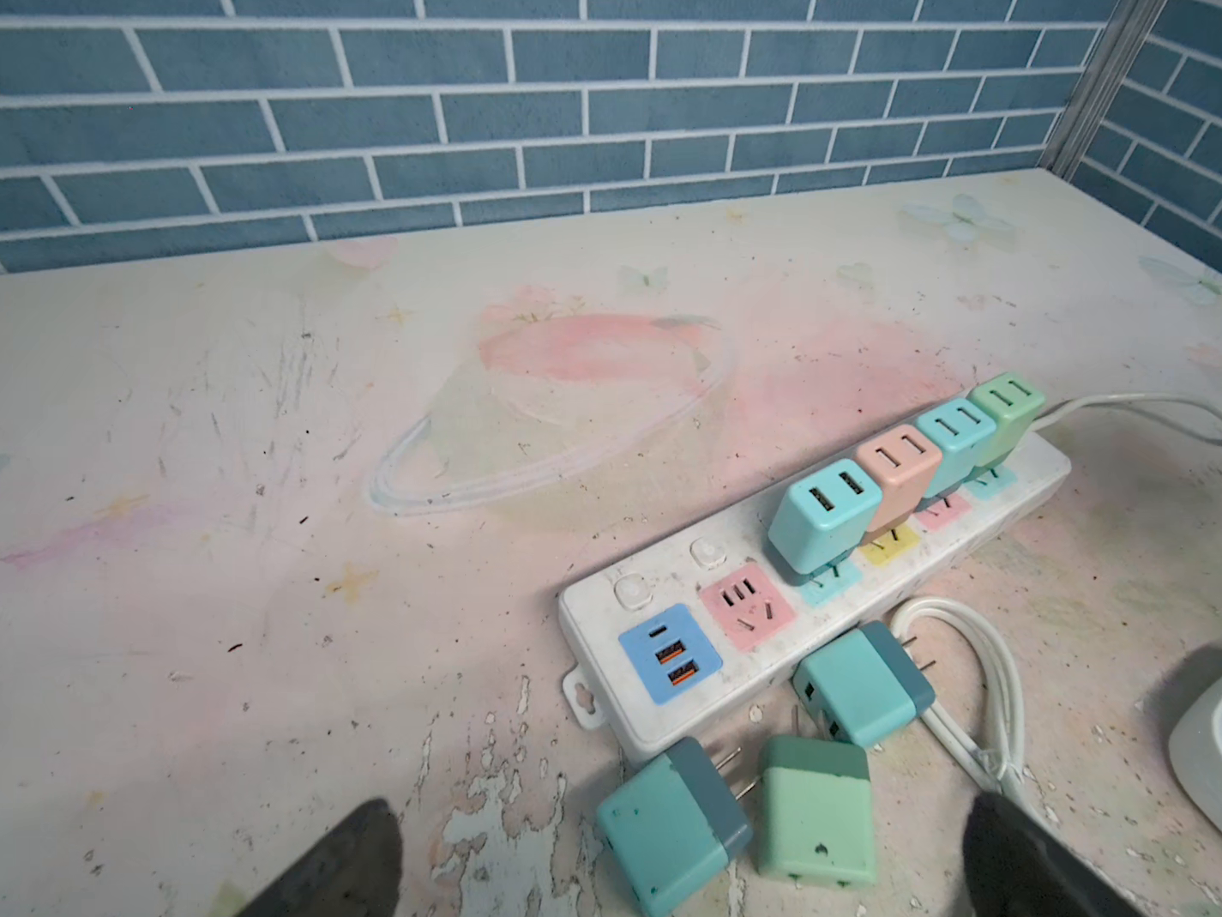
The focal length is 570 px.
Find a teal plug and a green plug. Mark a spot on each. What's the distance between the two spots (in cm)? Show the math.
Teal plug: at (670, 823), depth ≈ 21.4 cm
Green plug: at (815, 811), depth ≈ 22.2 cm
Offset in the image plane ≈ 5.6 cm
Depth offset = 22.2 - 21.4 = 0.8 cm
Total distance = sqrt(offset in the image plane^2 + depth offset^2) = sqrt(5.6^2 + 0.8^2) = 5.7 cm
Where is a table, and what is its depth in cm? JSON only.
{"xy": [142, 549], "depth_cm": 29.6}
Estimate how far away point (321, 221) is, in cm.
51.3
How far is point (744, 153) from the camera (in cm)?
61.9
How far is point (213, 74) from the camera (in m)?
0.421
